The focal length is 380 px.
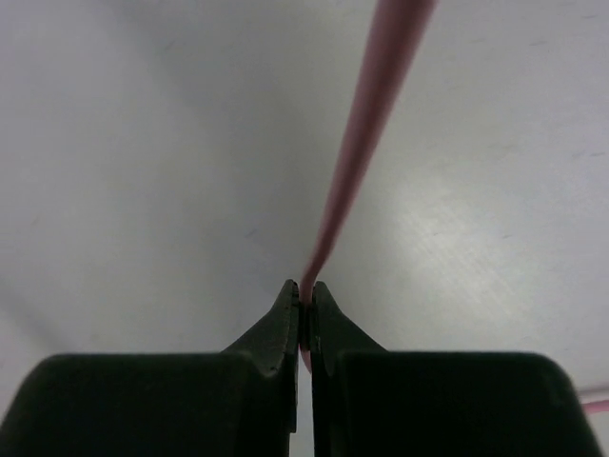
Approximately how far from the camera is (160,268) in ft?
0.551

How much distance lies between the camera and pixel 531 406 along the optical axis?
0.032 meters

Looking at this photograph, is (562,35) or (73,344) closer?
(562,35)

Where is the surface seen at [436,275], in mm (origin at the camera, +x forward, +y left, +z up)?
(153, -52, -18)

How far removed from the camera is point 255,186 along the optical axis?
0.156 m

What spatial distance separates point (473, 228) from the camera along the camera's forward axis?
0.484 ft

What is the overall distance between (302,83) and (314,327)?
0.312 ft

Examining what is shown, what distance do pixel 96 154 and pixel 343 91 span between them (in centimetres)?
10.9

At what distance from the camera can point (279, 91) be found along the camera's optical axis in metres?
0.148

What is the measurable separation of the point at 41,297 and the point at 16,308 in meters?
0.016

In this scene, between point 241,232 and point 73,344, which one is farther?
point 73,344

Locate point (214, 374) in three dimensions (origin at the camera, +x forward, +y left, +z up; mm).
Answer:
(34, 8, -13)

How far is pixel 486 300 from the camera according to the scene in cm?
15.2

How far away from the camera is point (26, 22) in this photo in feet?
0.512

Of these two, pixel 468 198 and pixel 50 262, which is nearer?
pixel 468 198

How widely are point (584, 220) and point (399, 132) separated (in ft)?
0.257

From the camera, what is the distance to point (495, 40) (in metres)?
0.135

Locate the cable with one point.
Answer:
[358, 181]
